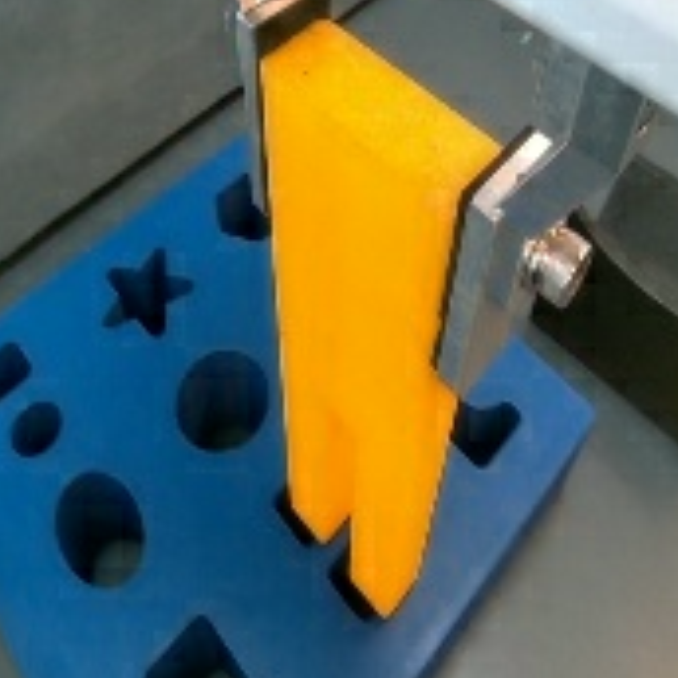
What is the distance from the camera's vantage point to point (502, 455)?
264 millimetres

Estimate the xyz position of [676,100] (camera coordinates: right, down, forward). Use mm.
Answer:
(38, -20, 70)

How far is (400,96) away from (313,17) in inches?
1.11

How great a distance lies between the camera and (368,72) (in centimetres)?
13.3

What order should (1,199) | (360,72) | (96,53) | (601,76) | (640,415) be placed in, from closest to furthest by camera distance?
(601,76), (360,72), (640,415), (1,199), (96,53)

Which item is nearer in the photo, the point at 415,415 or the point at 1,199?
the point at 415,415

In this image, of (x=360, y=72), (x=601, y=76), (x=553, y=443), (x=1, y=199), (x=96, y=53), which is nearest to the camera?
(x=601, y=76)

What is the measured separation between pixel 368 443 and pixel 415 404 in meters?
0.03

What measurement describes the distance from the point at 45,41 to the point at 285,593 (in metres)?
0.31

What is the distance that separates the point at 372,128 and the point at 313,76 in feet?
0.06

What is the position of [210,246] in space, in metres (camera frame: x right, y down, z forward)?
(-0.067, -0.036, 0.323)

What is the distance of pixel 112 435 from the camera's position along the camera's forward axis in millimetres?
267

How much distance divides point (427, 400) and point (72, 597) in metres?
0.16

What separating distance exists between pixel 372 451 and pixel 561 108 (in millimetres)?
92

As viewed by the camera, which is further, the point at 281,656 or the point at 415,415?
the point at 281,656

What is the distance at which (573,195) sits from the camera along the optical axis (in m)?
0.10

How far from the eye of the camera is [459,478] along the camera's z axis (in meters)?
0.26

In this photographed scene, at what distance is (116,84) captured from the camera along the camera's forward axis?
41.4 centimetres

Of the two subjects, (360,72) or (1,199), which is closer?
(360,72)

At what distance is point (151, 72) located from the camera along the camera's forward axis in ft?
1.40

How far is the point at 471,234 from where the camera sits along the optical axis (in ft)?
0.36

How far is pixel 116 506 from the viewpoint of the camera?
274 millimetres

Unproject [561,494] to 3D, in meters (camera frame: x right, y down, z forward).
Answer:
(0.113, 0.059, 0.311)
